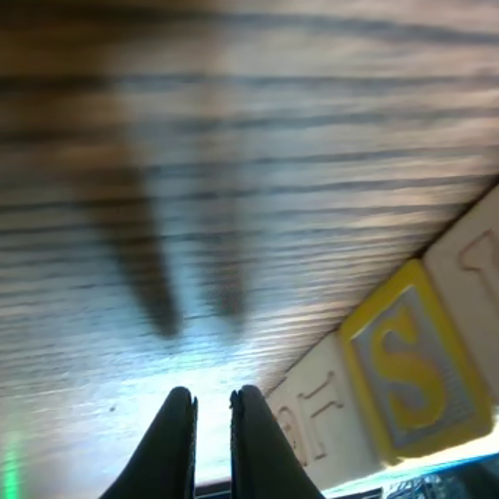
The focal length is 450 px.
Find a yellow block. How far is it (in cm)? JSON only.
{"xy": [422, 394], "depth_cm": 7.6}
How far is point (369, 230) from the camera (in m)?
0.069
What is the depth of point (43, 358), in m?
0.088
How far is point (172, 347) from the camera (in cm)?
9.5
